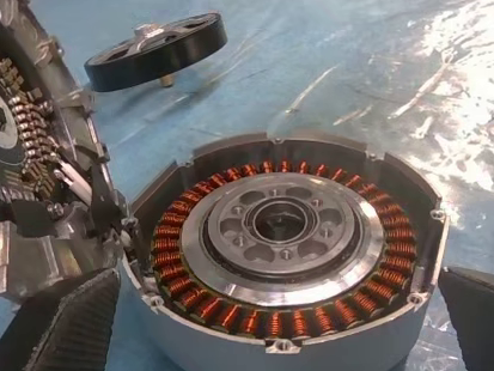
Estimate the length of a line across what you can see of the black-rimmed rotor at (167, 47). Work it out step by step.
Real size: about 7.6 cm
Edges: (86, 72), (224, 30)
Apparent size = sqrt((224 - 86)^2 + (72 - 30)^2) = 144 px
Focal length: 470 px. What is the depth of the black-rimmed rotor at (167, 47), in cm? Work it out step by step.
Distance = focal length * real size / apparent size = 470 * 7.6 / 144 = 24.8 cm
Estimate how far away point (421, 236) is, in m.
0.13
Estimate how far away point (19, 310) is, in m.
0.08
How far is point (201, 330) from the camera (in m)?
0.10
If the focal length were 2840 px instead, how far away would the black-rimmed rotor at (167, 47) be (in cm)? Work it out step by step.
Distance = focal length * real size / apparent size = 2840 * 7.6 / 144 = 149.9 cm
